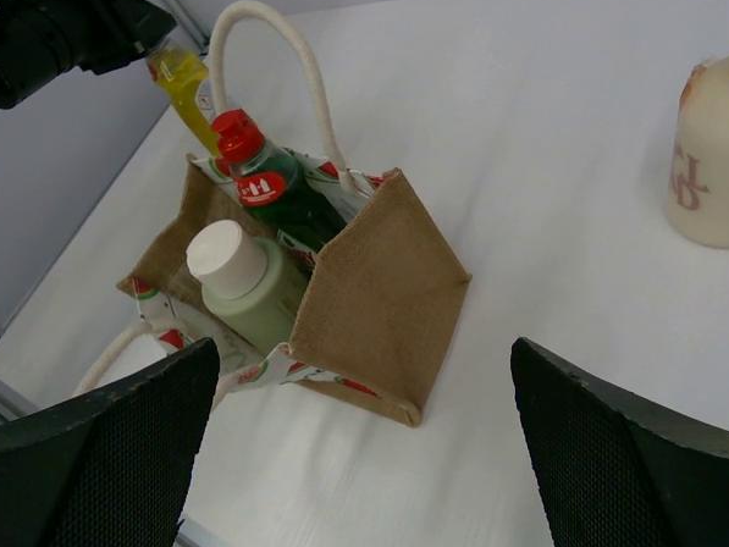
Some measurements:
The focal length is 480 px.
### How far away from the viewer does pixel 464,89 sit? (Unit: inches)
21.4 in

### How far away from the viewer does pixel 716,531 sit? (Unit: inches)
2.4 in

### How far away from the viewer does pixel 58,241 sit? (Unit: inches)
31.6 in

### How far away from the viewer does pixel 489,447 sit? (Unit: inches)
13.4 in

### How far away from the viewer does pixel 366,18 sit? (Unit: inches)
28.0 in

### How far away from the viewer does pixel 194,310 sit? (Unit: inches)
15.3 in

